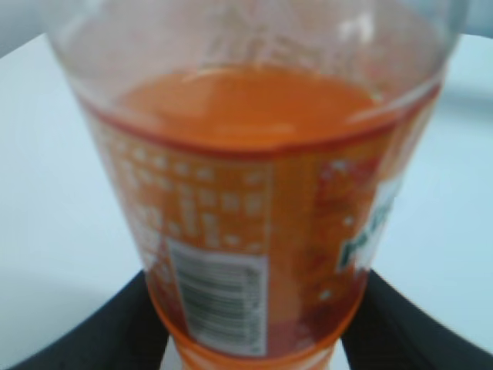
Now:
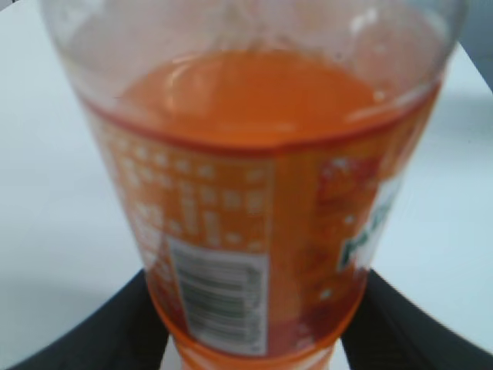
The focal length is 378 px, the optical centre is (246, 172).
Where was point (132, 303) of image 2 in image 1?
on the gripper
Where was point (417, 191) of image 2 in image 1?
[484, 182]
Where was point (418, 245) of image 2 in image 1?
[486, 225]
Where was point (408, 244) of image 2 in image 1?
[477, 223]
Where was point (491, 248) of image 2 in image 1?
out of view
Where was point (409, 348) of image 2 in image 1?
on the gripper
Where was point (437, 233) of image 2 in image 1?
out of view
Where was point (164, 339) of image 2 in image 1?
on the gripper
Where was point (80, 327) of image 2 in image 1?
on the gripper
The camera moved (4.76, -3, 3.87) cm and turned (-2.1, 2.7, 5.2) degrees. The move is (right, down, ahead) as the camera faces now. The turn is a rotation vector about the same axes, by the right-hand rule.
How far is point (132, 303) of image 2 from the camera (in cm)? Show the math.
Same point in image 1: it moves with the camera, so can't triangulate
Depth by eye ~ 8.9 cm
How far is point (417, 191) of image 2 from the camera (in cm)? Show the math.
Same point in image 1: (484, 182)
Lens distortion: small
With the camera's turn undone = (484, 182) rotated by (2.1, -2.7, -5.2) degrees = (459, 148)
Disparity in y = 148 - 191 = -43 px
Pixels from centre = 148 - 172 = -24 px
Depth = (focal length * move down - pixels from centre * move ahead) / disparity = (378 * (-3) - (-24) * 3.87) / (-43) = (-1134 - (-92.88)) / (-43) = -1041.12 / (-43) = 24.2 cm
